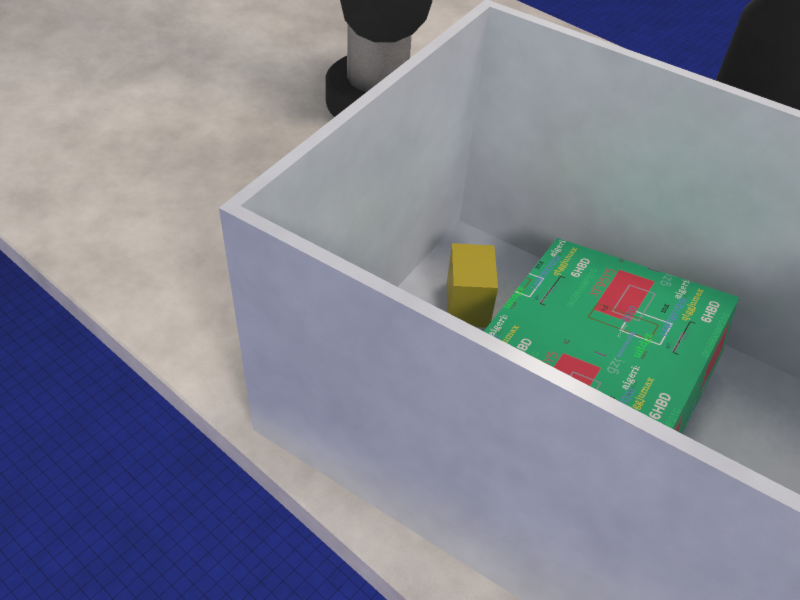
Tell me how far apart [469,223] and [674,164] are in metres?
0.215

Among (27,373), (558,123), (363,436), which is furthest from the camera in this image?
(27,373)

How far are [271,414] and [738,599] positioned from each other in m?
0.317

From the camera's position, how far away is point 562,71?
0.605 meters

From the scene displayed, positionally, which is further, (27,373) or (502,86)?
(27,373)

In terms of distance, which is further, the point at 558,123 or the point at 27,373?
the point at 27,373

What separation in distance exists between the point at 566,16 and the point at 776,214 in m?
1.953

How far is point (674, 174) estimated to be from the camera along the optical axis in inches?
23.82

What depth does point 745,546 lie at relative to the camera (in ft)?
1.195

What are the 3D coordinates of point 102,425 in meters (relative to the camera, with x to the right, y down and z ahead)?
(-0.498, 0.210, 1.342)

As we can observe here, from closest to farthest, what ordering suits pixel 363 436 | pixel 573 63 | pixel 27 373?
pixel 363 436
pixel 573 63
pixel 27 373

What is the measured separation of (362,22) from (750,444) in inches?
20.01

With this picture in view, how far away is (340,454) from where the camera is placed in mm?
543

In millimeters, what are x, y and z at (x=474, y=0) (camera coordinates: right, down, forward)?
(99, -398, 1066)

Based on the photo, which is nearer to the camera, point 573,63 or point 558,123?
point 573,63

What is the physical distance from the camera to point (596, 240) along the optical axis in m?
0.687

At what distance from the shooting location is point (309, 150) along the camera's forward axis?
0.477 metres

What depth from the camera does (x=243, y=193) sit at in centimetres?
44.8

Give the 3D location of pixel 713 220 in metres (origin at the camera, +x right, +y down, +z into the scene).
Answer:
(0.239, -0.061, 0.611)

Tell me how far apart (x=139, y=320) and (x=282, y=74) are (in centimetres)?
38.7

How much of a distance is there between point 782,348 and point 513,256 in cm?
23.7

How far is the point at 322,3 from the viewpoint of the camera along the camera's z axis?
1.040 metres

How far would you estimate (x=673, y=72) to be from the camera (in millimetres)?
556
